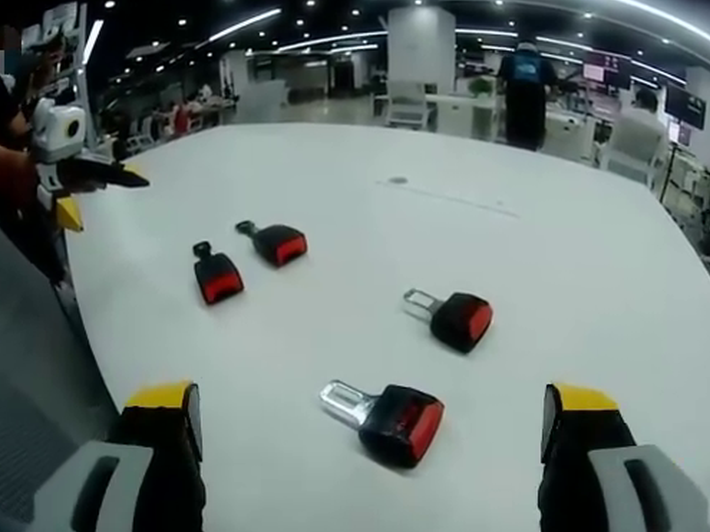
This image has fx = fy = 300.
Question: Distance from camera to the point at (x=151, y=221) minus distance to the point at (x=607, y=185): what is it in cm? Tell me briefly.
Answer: -20cm.

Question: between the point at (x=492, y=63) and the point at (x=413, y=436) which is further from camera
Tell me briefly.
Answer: The point at (x=492, y=63) is the farther one.

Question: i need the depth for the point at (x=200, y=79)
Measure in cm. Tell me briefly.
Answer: Its depth is about 477cm.

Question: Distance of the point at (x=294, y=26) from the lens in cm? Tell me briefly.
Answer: Close to 474cm.

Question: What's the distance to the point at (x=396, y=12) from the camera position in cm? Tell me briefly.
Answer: Somewhere near 398cm.

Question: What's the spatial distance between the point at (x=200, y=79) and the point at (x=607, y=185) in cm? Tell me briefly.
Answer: Looks like 673cm.

